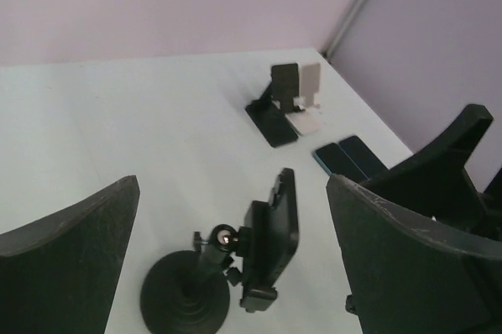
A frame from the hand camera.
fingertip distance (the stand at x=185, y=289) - 31.8cm
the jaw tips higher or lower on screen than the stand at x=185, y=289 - higher
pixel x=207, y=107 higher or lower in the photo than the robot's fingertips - higher
